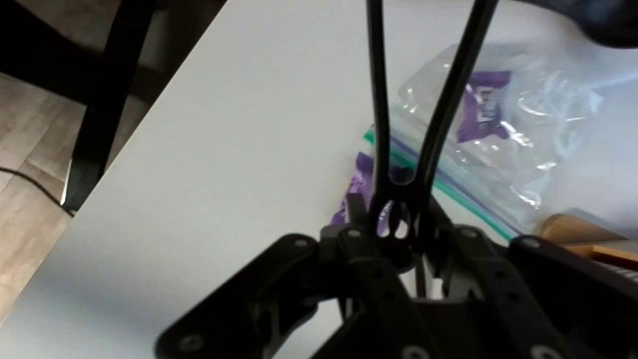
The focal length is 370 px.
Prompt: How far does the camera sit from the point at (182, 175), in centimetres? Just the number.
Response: 29.2

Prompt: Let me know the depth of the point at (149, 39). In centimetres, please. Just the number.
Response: 102.5

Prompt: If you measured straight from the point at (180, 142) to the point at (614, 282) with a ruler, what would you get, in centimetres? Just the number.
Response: 27.8

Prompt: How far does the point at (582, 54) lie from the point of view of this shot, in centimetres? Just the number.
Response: 35.8

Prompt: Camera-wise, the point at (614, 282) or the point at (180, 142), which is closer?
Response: point at (614, 282)

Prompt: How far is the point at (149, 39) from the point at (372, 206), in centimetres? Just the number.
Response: 108.2

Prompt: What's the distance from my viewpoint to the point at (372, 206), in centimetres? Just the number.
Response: 15.7

